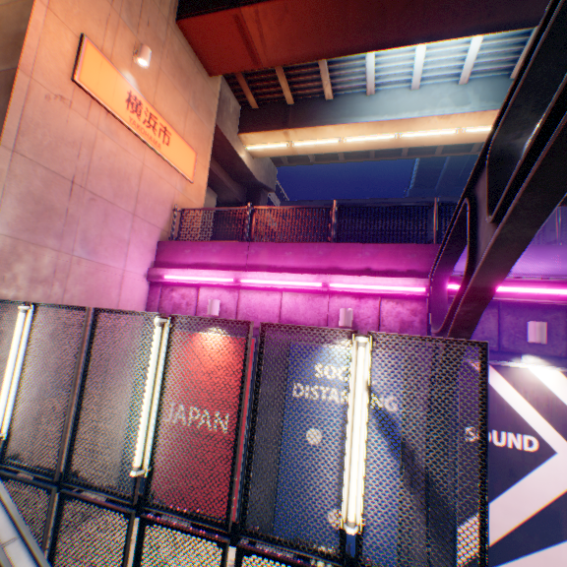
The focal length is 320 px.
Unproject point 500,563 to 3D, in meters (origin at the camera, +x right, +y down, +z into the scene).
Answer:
(4.06, 5.24, 5.82)

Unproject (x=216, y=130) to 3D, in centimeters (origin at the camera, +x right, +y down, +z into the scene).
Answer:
(-288, -654, 1354)

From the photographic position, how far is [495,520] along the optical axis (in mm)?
5954

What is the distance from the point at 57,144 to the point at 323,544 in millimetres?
8148

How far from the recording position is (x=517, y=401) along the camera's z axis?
20.3 feet

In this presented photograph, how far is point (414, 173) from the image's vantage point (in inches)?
1945

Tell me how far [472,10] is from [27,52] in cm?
1068

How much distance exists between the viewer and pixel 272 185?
20.0 metres

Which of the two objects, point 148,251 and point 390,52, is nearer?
point 148,251

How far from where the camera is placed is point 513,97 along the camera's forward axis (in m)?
2.58

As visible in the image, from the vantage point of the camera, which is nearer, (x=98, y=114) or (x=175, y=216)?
(x=98, y=114)

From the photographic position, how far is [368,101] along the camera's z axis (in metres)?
13.5

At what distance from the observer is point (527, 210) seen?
8.06ft

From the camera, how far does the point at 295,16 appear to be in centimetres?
922

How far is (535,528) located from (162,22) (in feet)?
49.4

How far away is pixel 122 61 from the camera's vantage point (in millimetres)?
7927

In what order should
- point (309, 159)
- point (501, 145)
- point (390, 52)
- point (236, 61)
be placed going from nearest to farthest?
point (501, 145) → point (236, 61) → point (390, 52) → point (309, 159)

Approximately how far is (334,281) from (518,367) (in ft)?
13.5

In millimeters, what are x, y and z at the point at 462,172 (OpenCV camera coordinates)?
(26286, -16276, 46296)

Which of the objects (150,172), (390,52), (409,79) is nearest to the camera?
(150,172)

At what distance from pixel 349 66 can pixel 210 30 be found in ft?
18.6

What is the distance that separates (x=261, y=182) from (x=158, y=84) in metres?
9.31

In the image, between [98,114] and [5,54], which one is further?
[98,114]
